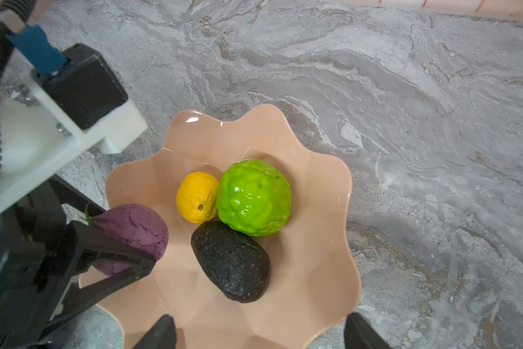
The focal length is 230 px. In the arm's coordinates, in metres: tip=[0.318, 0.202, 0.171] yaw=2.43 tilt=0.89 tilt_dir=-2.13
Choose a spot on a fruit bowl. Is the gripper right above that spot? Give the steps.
Fruit bowl: pixel (240, 343)
Going straight down, the gripper lands at: (280, 312)
Error right in the image ≈ -0.036 m
Error up in the image ≈ -0.022 m
Image right, in the arm's axes = (cos(yaw), sin(yaw)) = (cos(2.43), sin(2.43)) = (-0.757, 0.653)
Image up, in the arm's axes = (-sin(yaw), cos(yaw)) = (-0.653, -0.757)
Move = error right × image right + error up × image up = -0.036 × (-0.757, 0.653) + (-0.022) × (-0.653, -0.757) = (0.042, -0.007) m
Goal = tip + move = (0.318, 0.202) + (0.042, -0.007) = (0.360, 0.195) m
Length of the move = √(0.042² + (-0.007)²) = 0.043 m
Lined up (within 0.02 m)? 0.043 ≥ 0.02, so no
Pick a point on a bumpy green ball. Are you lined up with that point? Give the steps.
Bumpy green ball: pixel (254, 202)
Going straight down, the gripper lands at: (280, 312)
Error right in the image ≈ -0.015 m
Error up in the image ≈ 0.080 m
Image right, in the arm's axes = (cos(yaw), sin(yaw)) = (cos(2.43), sin(2.43)) = (-0.757, 0.653)
Image up, in the arm's axes = (-sin(yaw), cos(yaw)) = (-0.653, -0.757)
Move = error right × image right + error up × image up = -0.015 × (-0.757, 0.653) + 0.080 × (-0.653, -0.757) = (-0.041, -0.070) m
Goal = tip + move = (0.318, 0.202) + (-0.041, -0.070) = (0.277, 0.132) m
Length of the move = √((-0.041)² + (-0.070)²) = 0.081 m
Lined up (within 0.02 m)? 0.081 ≥ 0.02, so no
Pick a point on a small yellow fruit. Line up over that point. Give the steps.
Small yellow fruit: pixel (195, 194)
Going straight down, the gripper lands at: (280, 312)
Error right in the image ≈ -0.075 m
Error up in the image ≈ 0.098 m
Image right, in the arm's axes = (cos(yaw), sin(yaw)) = (cos(2.43), sin(2.43)) = (-0.757, 0.653)
Image up, in the arm's axes = (-sin(yaw), cos(yaw)) = (-0.653, -0.757)
Move = error right × image right + error up × image up = -0.075 × (-0.757, 0.653) + 0.098 × (-0.653, -0.757) = (-0.007, -0.123) m
Goal = tip + move = (0.318, 0.202) + (-0.007, -0.123) = (0.311, 0.079) m
Length of the move = √((-0.007)² + (-0.123)²) = 0.123 m
Already lined up (within 0.02 m)? 0.123 ≥ 0.02, so no
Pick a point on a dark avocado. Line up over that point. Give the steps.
Dark avocado: pixel (233, 259)
Going straight down, the gripper lands at: (280, 312)
Error right in the image ≈ -0.037 m
Error up in the image ≈ 0.040 m
Image right, in the arm's axes = (cos(yaw), sin(yaw)) = (cos(2.43), sin(2.43)) = (-0.757, 0.653)
Image up, in the arm's axes = (-sin(yaw), cos(yaw)) = (-0.653, -0.757)
Move = error right × image right + error up × image up = -0.037 × (-0.757, 0.653) + 0.040 × (-0.653, -0.757) = (0.002, -0.054) m
Goal = tip + move = (0.318, 0.202) + (0.002, -0.054) = (0.320, 0.148) m
Length of the move = √(0.002² + (-0.054)²) = 0.054 m
Already lined up (within 0.02 m)? 0.054 ≥ 0.02, so no
